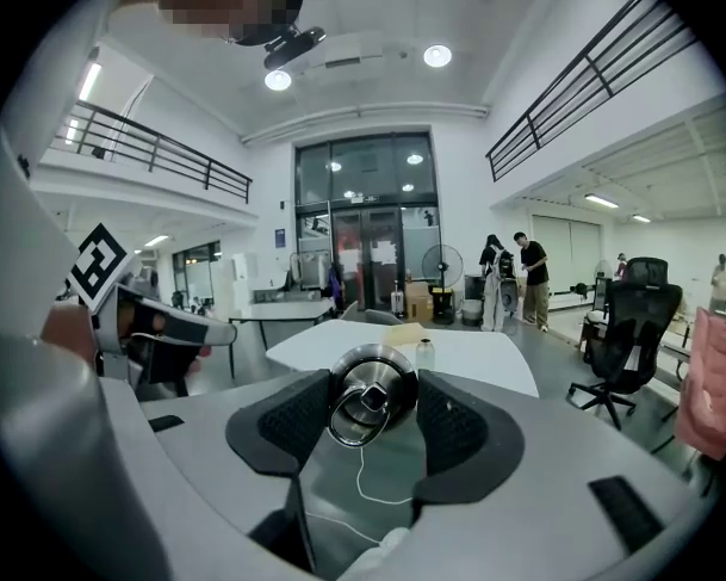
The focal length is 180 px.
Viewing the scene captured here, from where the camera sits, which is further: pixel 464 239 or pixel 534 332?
pixel 464 239

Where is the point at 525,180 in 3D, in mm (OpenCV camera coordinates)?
(2667, -1813, 2042)

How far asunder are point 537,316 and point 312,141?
6.198m

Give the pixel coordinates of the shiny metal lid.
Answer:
(370,401)

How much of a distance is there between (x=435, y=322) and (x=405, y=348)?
102.30 inches

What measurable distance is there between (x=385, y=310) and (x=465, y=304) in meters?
1.741

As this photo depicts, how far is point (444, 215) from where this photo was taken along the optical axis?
11.331ft

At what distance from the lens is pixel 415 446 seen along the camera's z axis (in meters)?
0.924

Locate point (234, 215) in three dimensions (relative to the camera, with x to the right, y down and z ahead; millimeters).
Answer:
(-2924, -1670, 3435)

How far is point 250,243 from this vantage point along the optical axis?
4208mm

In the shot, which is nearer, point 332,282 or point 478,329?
point 478,329

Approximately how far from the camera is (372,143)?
370.9 centimetres

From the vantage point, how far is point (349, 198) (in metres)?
3.917

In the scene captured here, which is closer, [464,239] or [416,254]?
[464,239]

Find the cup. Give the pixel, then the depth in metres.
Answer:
(426,353), 0.607 metres

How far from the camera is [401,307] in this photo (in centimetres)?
348.8

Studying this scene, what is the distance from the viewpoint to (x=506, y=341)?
27.93 inches

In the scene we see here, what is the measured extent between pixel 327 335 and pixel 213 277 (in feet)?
15.312

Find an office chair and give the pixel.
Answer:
[620, 351]

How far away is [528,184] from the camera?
1989 mm
